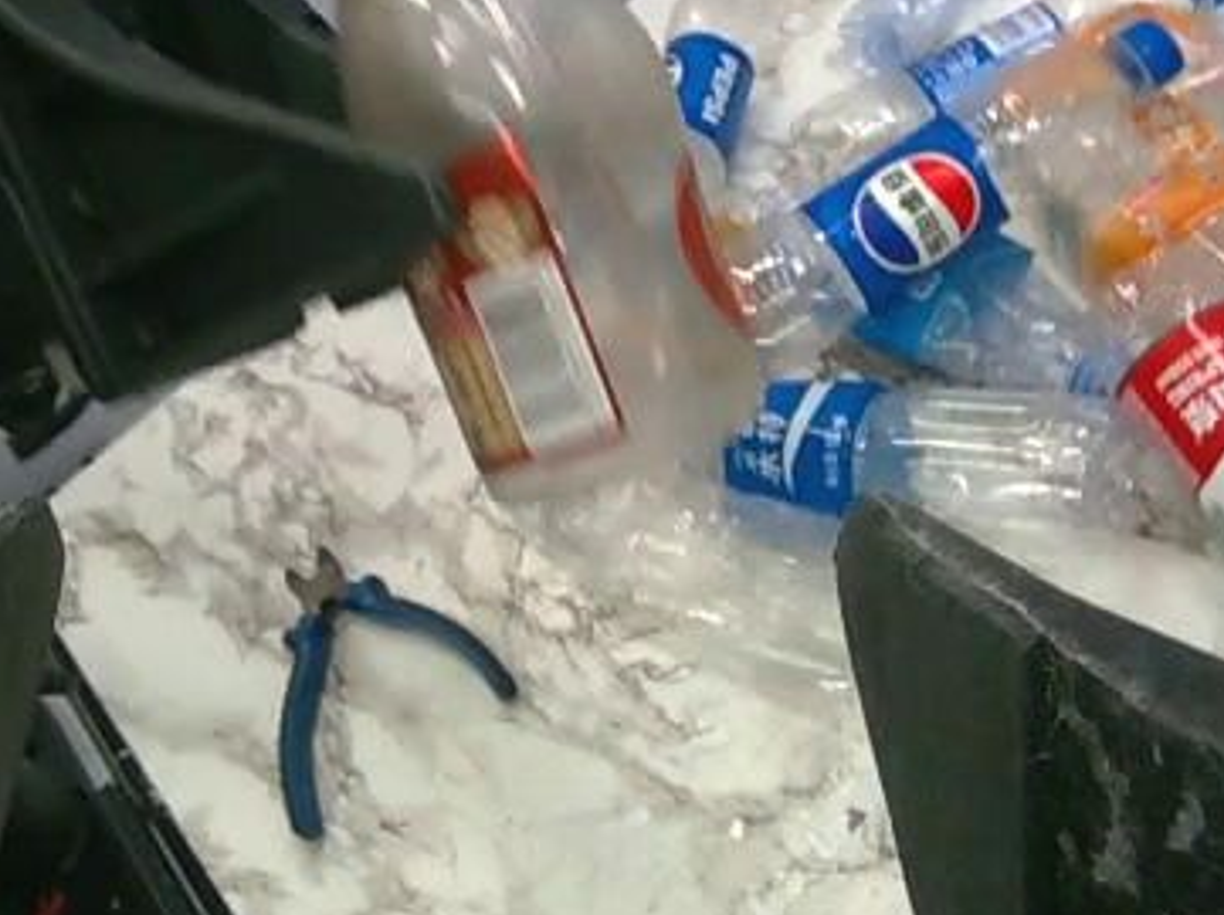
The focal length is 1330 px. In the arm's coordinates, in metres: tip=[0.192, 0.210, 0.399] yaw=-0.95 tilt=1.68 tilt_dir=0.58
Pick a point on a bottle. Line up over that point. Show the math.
Bottle: pixel (578, 320)
Spot straight below the gripper: below the image
Gap right in the image ≈ 0.005 m
Gap up in the image ≈ 0.074 m
Image right, in the arm's axes = (cos(yaw), sin(yaw)) = (cos(-0.95), sin(-0.95)) = (0.582, -0.813)
Image up, in the arm's axes = (-sin(yaw), cos(yaw)) = (0.813, 0.582)
Move = gap right · image right + gap up · image up = 0.005 · (0.582, -0.813) + 0.074 · (0.813, 0.582) = (0.063, 0.039) m
New position = tip + move = (0.192, 0.210) + (0.063, 0.039) = (0.255, 0.249) m
Distance to move = √(0.063² + 0.039²) = 0.074 m
Lined up before the move (within 0.02 m)? 0.074 ≥ 0.02, so no
